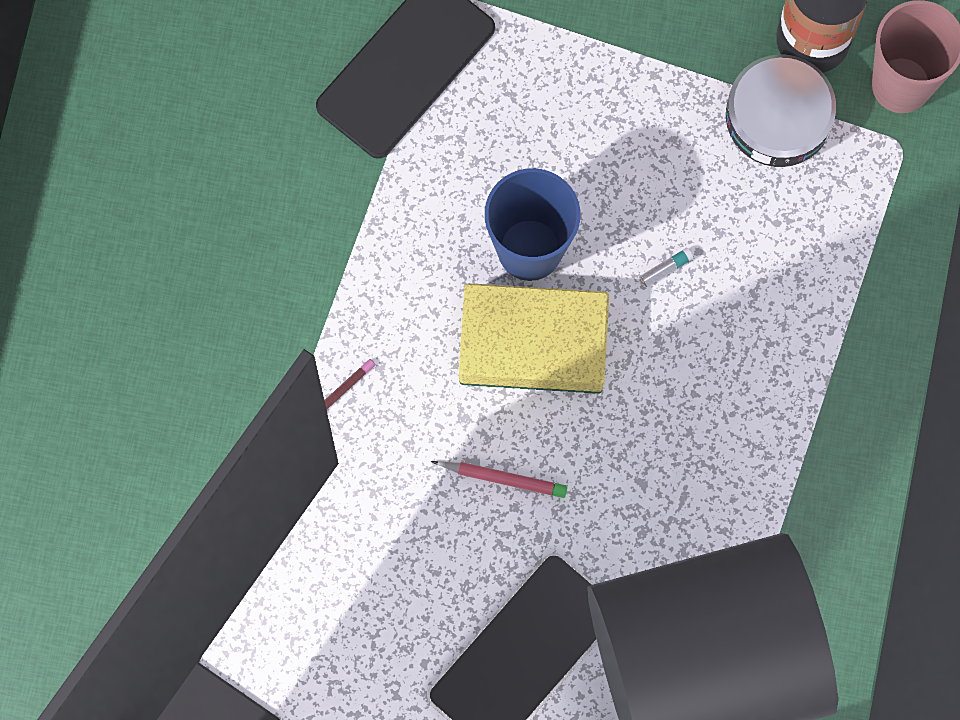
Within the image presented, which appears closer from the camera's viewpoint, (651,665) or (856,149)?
(651,665)

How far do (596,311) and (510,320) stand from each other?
0.219 feet

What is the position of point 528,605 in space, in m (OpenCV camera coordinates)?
(0.037, 0.188, 2.270)

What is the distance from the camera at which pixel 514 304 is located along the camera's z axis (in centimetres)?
229.2

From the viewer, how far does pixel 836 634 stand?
2274 millimetres

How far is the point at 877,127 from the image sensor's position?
7.766ft

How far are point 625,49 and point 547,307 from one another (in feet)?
0.773

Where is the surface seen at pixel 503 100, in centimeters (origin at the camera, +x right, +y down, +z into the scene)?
(1.9, -20.7, 237.0)

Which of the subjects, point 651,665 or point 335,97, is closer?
point 651,665

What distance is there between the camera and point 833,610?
7.475ft

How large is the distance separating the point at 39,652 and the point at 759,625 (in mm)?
803

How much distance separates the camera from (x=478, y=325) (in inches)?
90.08

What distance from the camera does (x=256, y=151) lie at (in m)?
2.361

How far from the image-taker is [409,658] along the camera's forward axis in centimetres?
226.8

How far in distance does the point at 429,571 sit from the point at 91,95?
1.543 ft

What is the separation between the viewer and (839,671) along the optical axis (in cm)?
226.8
